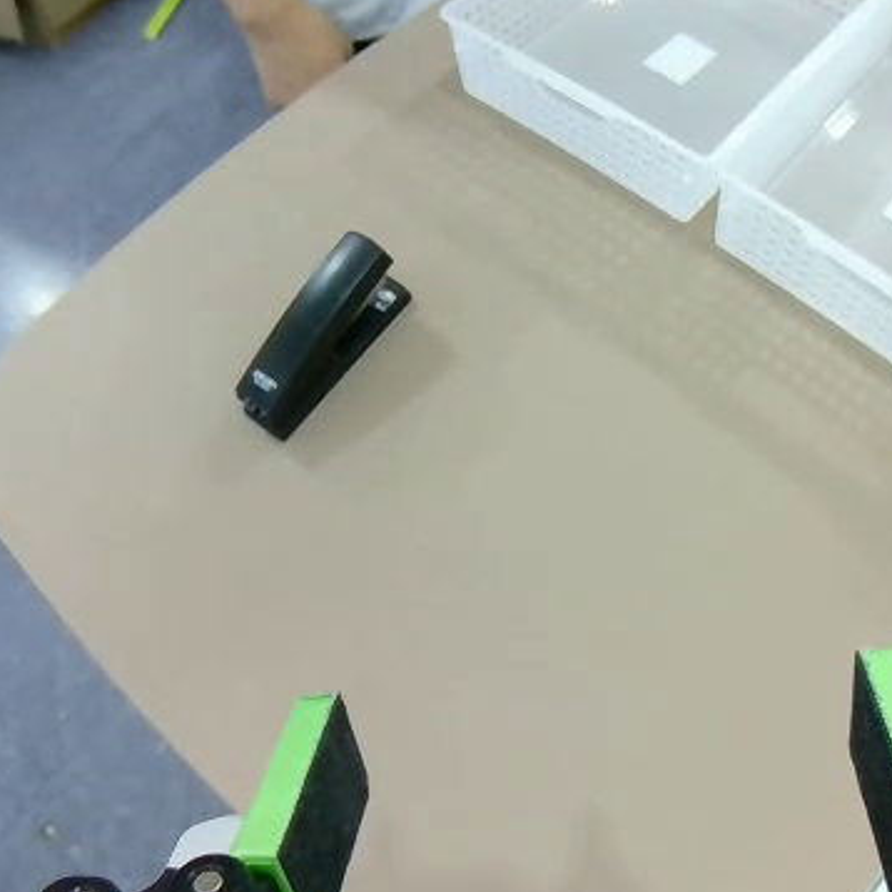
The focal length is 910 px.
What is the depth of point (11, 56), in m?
1.982
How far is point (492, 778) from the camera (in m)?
0.432
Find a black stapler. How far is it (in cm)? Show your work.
Pixel: (350, 300)
Edge pixels: (252, 419), (386, 255)
Apparent size = sqrt((386 - 252)^2 + (419 - 255)^2) = 212 px
Actual size: about 11.7 cm
Distance from the camera = focal length * actual size / apparent size = 910 * 11.7 / 212 = 50.2 cm
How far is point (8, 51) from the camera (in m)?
1.992
